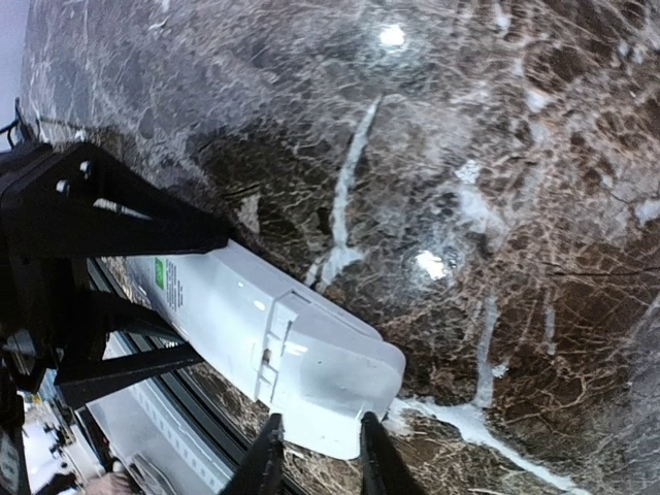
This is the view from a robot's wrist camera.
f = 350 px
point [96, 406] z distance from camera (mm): 479
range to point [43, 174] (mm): 94
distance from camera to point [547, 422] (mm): 80
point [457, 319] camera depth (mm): 91
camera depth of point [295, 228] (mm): 117
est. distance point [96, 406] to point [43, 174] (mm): 565
